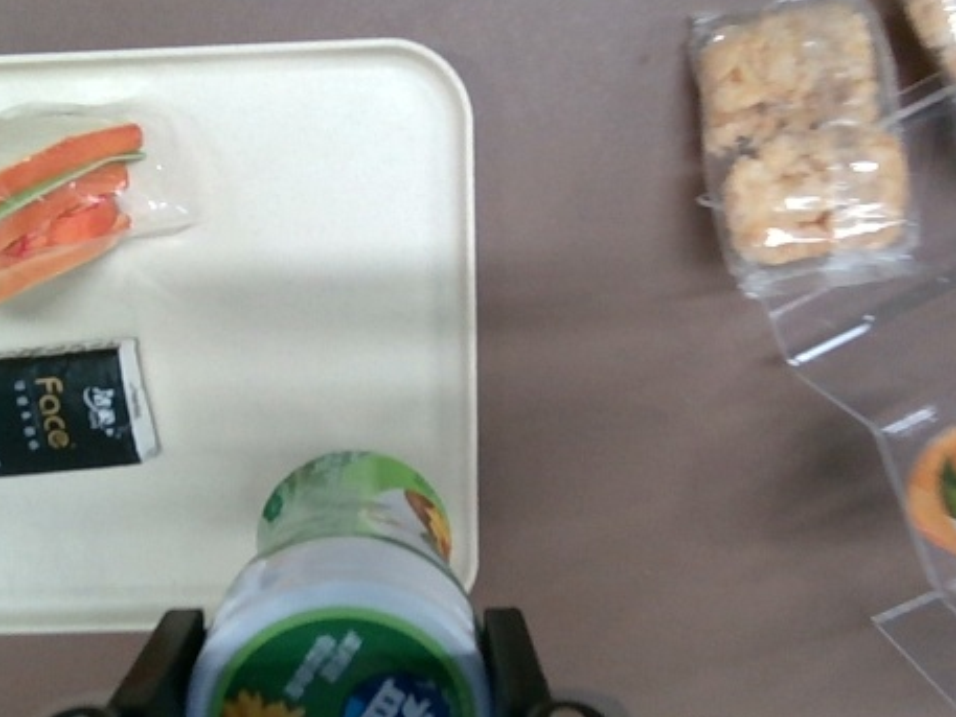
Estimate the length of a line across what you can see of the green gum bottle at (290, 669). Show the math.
Actual size ≈ 4.9 cm
Edge pixels: (187, 692), (475, 630)
Size in pixels = √((475 − 187)² + (692 − 630)²) = 295 px
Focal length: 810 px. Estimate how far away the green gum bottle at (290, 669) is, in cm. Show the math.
Distance = focal length × actual size ÷ size in pixels = 810 × 4.9 ÷ 295 = 13.5 cm
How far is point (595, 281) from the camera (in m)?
0.359
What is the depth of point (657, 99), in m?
0.337
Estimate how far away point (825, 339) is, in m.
0.365
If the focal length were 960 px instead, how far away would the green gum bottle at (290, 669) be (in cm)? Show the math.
Distance = focal length × actual size ÷ size in pixels = 960 × 4.9 ÷ 295 = 15.9 cm
